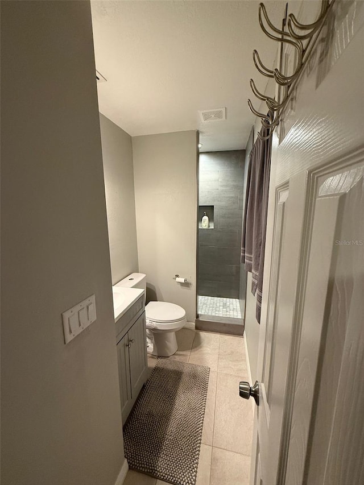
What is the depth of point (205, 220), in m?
3.07
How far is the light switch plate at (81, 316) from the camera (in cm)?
68.8
